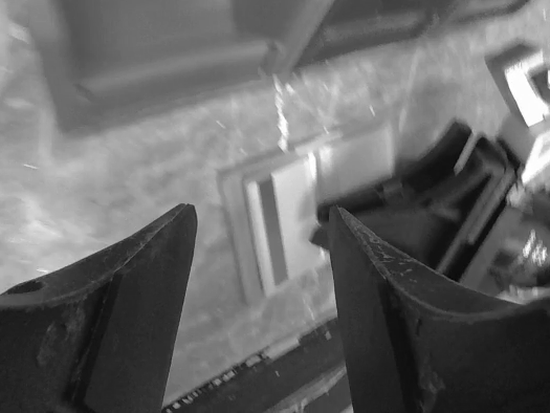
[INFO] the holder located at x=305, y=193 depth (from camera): 11.5 inches
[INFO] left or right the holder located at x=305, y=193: right
